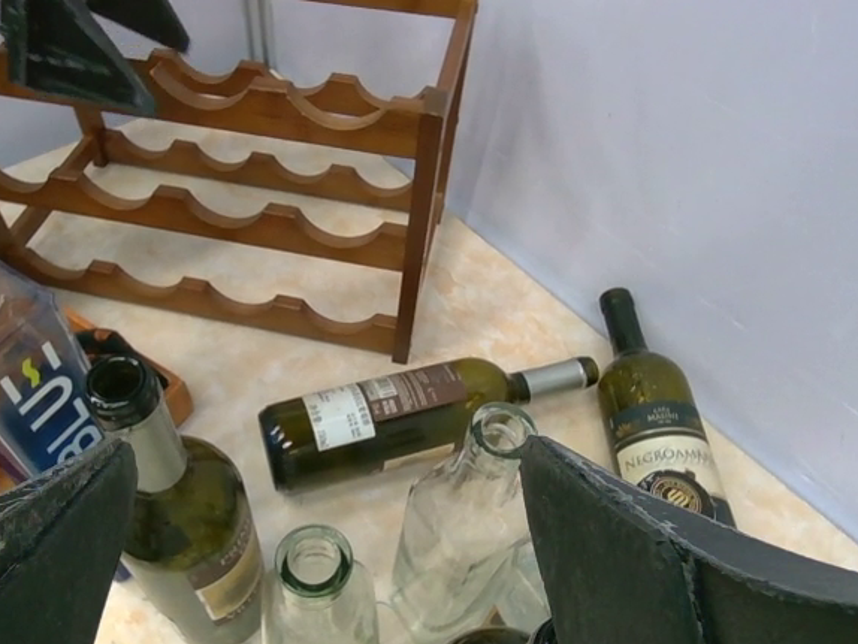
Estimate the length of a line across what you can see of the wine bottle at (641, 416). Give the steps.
Physical span ~ 7.3 cm
Edge pixels: (606, 429), (692, 400)
Span in pixels = sqrt((692 - 606)**2 + (429 - 400)**2) = 91 px
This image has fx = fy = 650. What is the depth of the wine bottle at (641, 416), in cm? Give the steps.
Depth = focal length * physical span / span in pixels = 650 * 7.3 / 91 = 52.1 cm
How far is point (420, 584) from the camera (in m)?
0.39
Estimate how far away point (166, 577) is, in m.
0.33
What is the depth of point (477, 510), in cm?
31.7
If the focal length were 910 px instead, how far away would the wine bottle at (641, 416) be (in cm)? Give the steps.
Depth = focal length * physical span / span in pixels = 910 * 7.3 / 91 = 73.0 cm
